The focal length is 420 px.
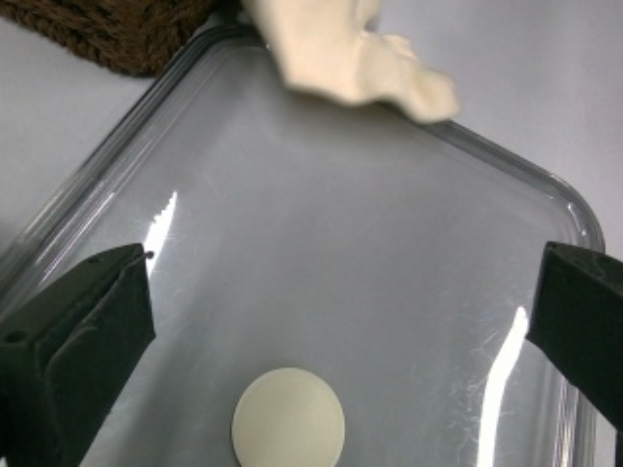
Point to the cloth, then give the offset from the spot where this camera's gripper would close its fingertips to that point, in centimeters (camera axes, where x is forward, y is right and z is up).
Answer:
(345, 53), offset (5.8, 0.7, 8.1)

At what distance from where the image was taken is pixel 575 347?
72mm

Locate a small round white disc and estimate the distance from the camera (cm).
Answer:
[289,425], 12.8 cm

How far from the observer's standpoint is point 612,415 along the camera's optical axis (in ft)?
0.21

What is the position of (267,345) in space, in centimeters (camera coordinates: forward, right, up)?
(14.1, -1.5, -3.7)

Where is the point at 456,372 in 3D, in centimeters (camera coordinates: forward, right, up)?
(15.5, 5.3, -5.1)

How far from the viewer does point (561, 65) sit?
0.25 m

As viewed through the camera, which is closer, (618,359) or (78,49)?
(618,359)

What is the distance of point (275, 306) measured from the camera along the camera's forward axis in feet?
0.48

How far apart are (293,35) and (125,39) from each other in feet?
0.20

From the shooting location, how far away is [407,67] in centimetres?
18.6

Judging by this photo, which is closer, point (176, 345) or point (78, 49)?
point (176, 345)

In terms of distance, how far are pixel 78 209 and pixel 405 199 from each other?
0.413ft

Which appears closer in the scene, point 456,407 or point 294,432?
point 294,432

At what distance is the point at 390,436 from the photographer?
0.14m

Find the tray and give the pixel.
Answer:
(509, 166)

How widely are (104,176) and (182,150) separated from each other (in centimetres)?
3.0

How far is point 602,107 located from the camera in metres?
0.24

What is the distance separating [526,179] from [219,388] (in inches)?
6.54

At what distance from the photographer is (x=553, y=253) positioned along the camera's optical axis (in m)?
0.08
